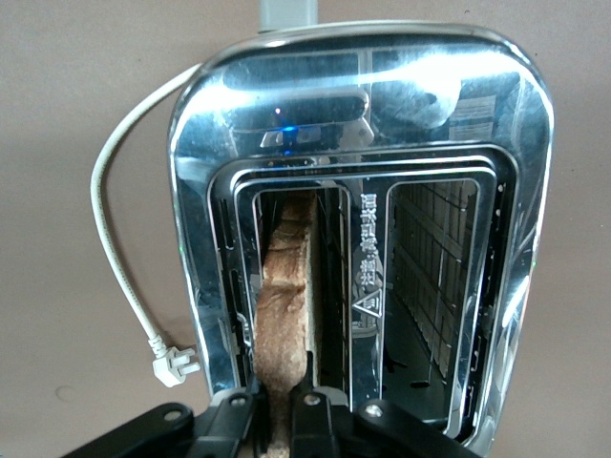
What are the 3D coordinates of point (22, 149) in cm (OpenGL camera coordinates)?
(-23.3, 6.8, -29.8)

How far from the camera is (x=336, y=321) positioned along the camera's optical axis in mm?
188

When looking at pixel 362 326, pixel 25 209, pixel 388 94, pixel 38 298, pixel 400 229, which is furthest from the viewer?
pixel 38 298

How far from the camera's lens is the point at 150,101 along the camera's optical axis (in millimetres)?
290

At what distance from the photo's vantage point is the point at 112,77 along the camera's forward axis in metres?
0.28

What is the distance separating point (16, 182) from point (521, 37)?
1.412ft

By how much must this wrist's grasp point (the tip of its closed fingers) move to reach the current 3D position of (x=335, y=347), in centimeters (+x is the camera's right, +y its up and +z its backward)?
(2.4, 0.3, -2.7)

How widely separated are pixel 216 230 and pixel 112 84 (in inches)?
8.48

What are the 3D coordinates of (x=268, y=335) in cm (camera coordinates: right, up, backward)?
(-1.4, -3.5, -12.6)

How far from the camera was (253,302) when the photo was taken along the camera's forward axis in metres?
0.16

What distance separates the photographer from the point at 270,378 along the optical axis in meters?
0.12

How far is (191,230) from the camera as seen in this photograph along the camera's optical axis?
0.474 feet

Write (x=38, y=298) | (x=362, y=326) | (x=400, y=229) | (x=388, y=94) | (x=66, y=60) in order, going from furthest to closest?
1. (x=38, y=298)
2. (x=66, y=60)
3. (x=400, y=229)
4. (x=362, y=326)
5. (x=388, y=94)

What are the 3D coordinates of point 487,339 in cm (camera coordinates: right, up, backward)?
(8.3, -4.9, -17.1)

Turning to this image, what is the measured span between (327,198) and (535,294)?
1.054 ft

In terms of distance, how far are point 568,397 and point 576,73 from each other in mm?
367

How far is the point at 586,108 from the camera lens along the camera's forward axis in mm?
316

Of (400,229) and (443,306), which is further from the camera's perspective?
(400,229)

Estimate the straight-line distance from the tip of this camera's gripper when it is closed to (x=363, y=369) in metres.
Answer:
0.04

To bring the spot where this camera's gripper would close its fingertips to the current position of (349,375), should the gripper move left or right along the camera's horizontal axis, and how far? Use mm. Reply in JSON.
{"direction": "right", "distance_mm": 30}

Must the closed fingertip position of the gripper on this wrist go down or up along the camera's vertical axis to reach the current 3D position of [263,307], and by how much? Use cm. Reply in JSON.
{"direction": "up", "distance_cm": 3.6}

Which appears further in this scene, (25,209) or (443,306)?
(25,209)

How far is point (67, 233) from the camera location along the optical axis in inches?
12.86

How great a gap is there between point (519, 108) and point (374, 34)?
2.31 inches

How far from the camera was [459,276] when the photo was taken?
0.547 ft

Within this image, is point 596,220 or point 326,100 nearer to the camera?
point 326,100

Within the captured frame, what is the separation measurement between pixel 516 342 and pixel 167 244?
0.28 m
